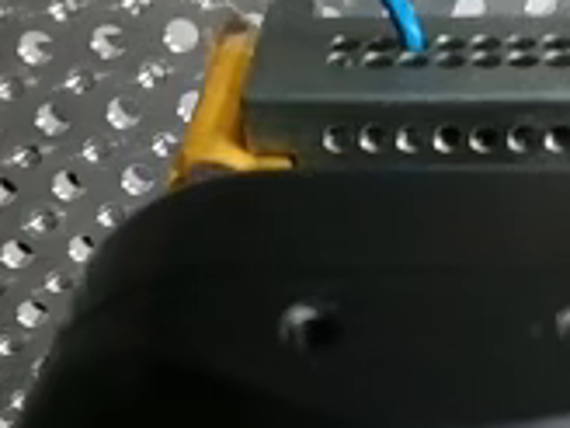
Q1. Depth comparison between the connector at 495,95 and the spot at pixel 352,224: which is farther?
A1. the connector at 495,95

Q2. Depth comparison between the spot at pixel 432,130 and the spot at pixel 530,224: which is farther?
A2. the spot at pixel 432,130

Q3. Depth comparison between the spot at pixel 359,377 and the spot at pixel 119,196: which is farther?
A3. the spot at pixel 119,196

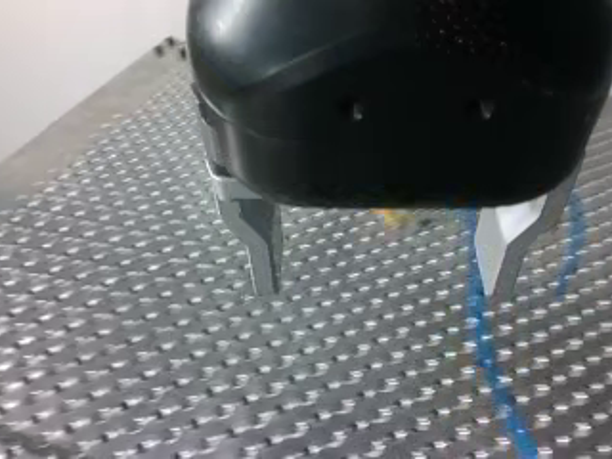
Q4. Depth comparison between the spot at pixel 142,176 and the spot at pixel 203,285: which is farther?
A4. the spot at pixel 142,176

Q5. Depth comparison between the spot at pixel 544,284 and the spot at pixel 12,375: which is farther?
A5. the spot at pixel 544,284

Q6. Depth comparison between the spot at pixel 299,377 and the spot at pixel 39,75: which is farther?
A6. the spot at pixel 39,75

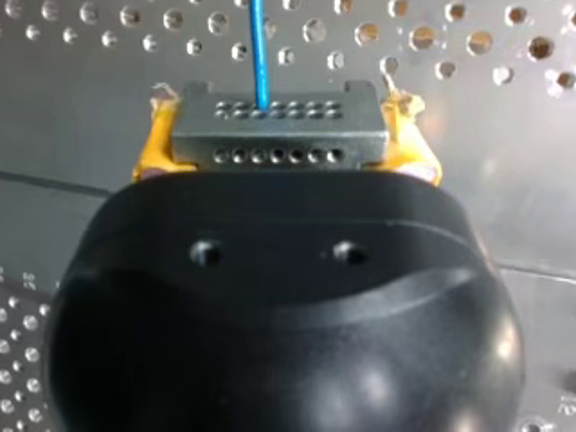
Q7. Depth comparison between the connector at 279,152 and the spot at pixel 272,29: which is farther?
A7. the spot at pixel 272,29

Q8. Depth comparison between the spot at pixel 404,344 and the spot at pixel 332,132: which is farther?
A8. the spot at pixel 332,132

